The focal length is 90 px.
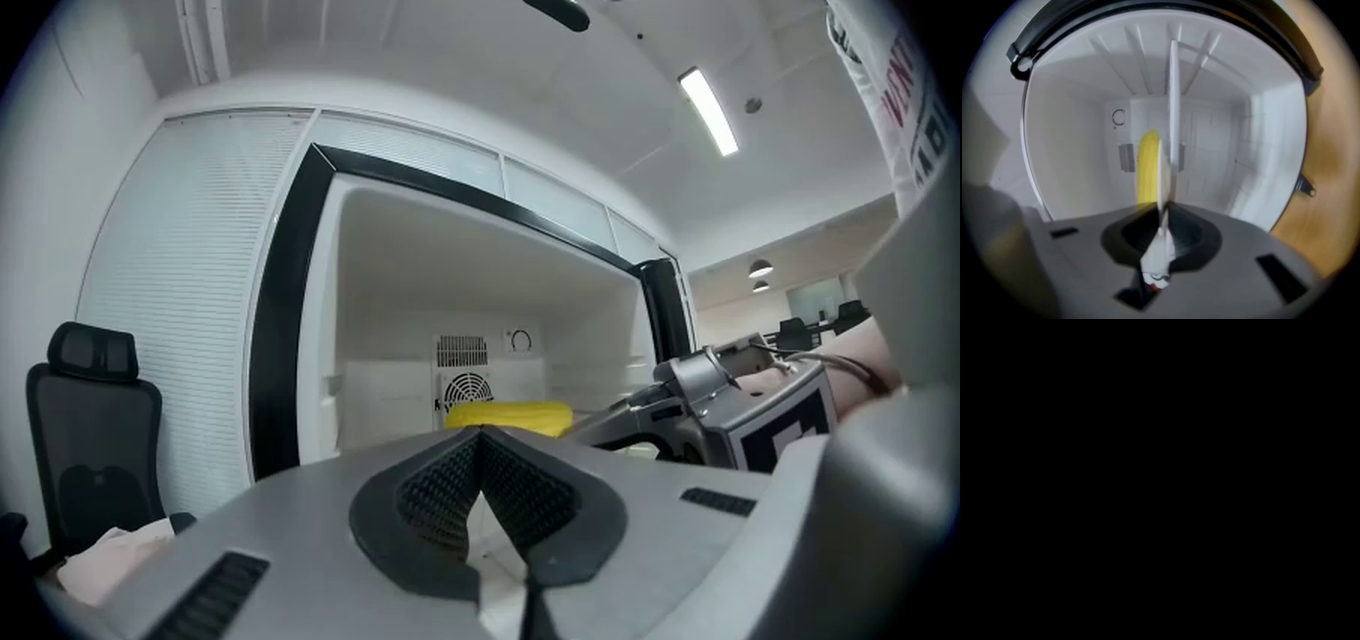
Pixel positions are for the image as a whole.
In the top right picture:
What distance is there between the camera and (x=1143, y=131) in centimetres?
24.3

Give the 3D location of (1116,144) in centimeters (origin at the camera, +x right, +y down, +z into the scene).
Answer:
(-13.2, -3.7, 25.2)

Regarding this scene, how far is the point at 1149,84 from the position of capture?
0.516ft

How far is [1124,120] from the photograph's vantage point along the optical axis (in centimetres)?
23.5

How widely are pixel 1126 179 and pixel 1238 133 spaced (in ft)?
1.163

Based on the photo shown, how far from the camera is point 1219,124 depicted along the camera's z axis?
23.6cm

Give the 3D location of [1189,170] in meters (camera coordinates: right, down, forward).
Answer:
(0.080, 0.038, 0.272)

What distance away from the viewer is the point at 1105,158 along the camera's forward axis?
245mm

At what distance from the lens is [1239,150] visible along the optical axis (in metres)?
0.216

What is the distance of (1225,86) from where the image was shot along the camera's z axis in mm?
133

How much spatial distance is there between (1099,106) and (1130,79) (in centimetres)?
13.0

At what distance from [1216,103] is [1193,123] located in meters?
0.094

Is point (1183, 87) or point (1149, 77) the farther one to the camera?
point (1183, 87)

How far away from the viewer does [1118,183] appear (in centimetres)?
28.1

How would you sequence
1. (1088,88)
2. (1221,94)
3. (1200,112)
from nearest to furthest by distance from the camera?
1. (1088,88)
2. (1221,94)
3. (1200,112)

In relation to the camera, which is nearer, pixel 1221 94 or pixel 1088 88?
pixel 1088 88

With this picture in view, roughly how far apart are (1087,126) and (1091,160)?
0.079m
